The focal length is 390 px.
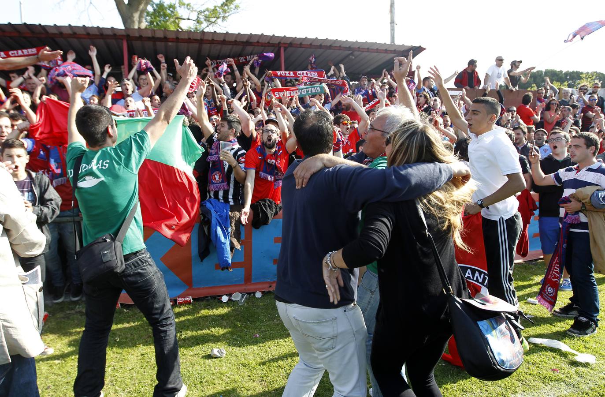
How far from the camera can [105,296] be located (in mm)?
2768

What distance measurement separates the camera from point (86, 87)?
3.03 metres

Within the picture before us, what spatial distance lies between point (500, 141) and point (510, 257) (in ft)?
3.45

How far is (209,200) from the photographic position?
491cm

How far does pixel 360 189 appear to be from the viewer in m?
1.93

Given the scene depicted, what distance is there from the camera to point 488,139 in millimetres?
3463

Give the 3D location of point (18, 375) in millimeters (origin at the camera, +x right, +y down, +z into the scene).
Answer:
(-1725, 1074, 2354)

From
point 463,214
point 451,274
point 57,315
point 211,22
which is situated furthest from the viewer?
point 211,22

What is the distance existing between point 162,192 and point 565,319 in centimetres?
490

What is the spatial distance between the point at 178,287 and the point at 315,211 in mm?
3386

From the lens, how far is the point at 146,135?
276cm

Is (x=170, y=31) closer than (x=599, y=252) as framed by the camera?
No

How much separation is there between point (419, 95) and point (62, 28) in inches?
349

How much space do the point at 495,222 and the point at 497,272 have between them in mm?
454

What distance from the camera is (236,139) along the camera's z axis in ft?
16.6

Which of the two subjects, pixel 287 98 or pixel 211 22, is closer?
pixel 287 98

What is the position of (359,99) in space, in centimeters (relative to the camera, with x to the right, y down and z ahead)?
(128, -221, 870)

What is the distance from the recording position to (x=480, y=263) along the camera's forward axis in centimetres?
346

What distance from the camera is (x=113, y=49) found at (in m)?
10.7

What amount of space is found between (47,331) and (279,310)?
3.21 metres

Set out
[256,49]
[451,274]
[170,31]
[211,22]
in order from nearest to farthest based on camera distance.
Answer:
[451,274]
[170,31]
[256,49]
[211,22]

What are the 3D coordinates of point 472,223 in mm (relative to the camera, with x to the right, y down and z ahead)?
(1547, 227, 3535)

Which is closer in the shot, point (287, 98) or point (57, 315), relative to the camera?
point (57, 315)
